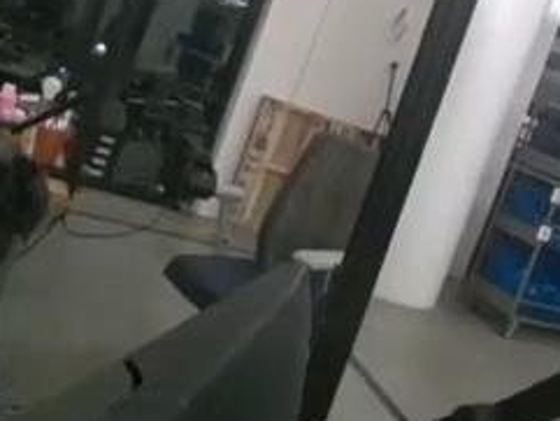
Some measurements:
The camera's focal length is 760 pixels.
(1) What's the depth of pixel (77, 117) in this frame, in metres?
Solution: Depth: 2.179 m.
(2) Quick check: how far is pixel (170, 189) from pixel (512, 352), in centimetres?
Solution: About 315.3 cm.
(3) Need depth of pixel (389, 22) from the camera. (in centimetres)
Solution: 474.5 cm, roughly.
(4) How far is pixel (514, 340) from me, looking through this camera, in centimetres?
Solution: I'd estimate 479.5 cm.
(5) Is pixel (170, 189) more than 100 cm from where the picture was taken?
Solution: yes
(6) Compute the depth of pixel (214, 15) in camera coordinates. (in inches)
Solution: About 186.9 in.
